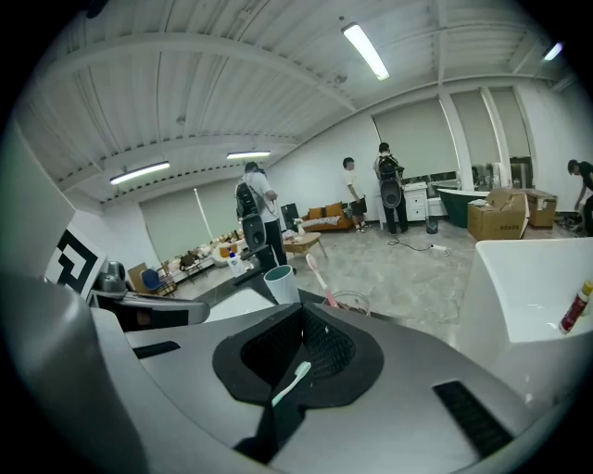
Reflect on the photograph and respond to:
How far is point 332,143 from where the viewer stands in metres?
3.251

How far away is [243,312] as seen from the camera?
43.6cm

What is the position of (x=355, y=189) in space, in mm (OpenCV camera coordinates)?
(1126, -1034, 2861)

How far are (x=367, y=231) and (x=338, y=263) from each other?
51.61 inches

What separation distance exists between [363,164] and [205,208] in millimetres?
4713

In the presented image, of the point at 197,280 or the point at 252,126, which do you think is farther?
the point at 197,280

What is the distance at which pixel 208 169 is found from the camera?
3676 millimetres

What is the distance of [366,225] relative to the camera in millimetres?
3091

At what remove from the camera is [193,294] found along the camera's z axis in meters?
2.314

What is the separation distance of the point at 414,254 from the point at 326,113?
3.435 metres

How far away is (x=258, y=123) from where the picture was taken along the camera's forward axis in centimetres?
236.6

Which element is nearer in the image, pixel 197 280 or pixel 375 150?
pixel 375 150

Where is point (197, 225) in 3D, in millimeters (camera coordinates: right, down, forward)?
(-3276, -349, 3723)

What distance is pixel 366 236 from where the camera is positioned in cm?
268.5

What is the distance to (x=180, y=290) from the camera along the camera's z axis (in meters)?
2.684

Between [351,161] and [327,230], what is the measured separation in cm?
189.8

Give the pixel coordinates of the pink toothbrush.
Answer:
(317, 275)

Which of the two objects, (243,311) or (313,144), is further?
(313,144)
